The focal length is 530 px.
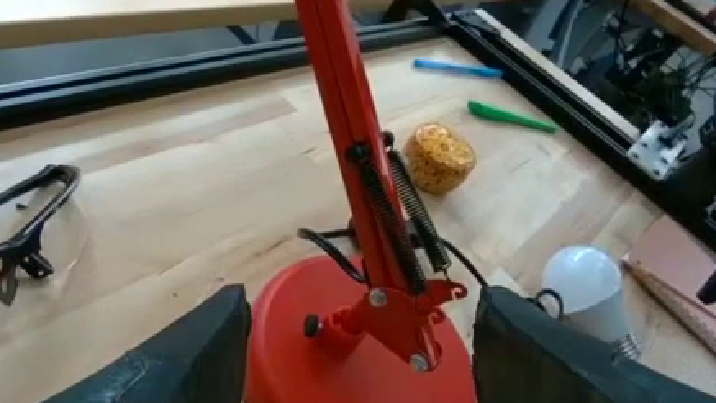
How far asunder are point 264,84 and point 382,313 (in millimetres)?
314

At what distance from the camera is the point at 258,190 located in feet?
1.331

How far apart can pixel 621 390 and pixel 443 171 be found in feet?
1.355

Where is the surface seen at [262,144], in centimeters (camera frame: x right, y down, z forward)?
(-8.1, -4.7, 44.4)

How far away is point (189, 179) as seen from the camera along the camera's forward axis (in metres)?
0.384

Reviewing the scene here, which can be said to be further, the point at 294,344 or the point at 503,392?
the point at 294,344

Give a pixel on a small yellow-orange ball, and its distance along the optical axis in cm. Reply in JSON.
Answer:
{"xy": [439, 161], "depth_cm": 47.0}

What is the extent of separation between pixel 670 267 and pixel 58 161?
578mm

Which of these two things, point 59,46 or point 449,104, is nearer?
point 59,46

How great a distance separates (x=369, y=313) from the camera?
0.265m

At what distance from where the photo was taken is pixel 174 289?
0.317 metres

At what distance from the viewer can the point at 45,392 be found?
24.6 cm

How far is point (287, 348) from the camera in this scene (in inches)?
11.61

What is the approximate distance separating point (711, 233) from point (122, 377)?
74.3cm

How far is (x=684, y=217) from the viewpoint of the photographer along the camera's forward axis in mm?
672

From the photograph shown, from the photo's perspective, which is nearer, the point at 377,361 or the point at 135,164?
the point at 377,361

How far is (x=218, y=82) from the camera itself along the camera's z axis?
1.560 feet

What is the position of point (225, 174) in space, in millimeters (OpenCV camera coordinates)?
(-103, -21, 403)
